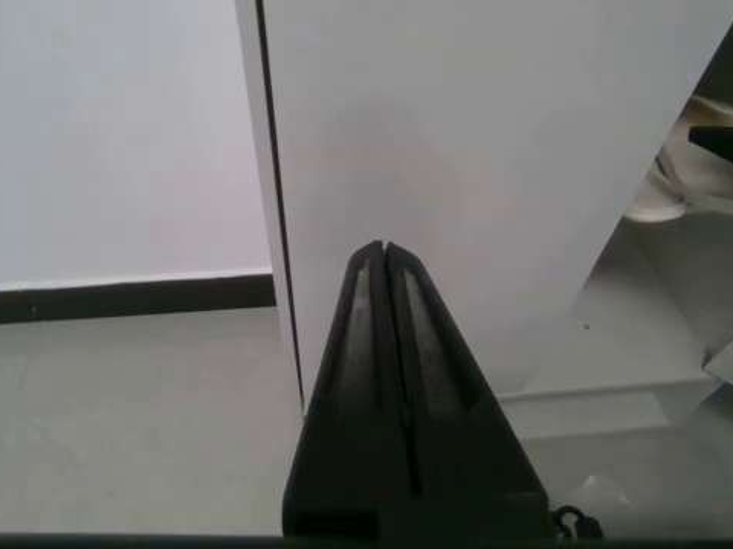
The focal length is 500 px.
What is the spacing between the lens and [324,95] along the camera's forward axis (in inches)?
9.40

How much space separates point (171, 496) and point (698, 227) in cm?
67.5

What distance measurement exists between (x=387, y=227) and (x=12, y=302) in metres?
0.581

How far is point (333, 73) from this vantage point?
0.232m

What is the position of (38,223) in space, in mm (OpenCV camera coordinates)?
(-388, -61, 562)

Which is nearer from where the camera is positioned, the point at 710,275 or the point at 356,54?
the point at 356,54

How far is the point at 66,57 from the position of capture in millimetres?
443

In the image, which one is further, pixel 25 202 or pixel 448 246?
pixel 25 202

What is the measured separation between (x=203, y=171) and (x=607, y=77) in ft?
1.370

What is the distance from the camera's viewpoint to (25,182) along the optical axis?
0.523 metres

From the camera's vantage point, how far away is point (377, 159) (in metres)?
0.271

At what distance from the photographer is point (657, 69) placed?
255mm

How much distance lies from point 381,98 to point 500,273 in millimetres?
168

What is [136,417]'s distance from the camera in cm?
60.2

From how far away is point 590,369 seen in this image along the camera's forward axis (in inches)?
22.26

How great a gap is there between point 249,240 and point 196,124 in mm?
163

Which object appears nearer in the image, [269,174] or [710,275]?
[269,174]

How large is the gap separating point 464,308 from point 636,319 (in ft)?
1.106

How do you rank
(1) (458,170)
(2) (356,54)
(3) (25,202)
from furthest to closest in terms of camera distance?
(3) (25,202), (1) (458,170), (2) (356,54)

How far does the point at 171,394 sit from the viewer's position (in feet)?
2.043

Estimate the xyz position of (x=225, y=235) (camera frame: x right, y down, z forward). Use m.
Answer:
(-0.177, -0.049, 0.607)

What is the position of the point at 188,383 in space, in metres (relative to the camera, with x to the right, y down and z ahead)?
(-0.233, 0.142, 0.632)

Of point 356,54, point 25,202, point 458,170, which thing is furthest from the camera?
point 25,202
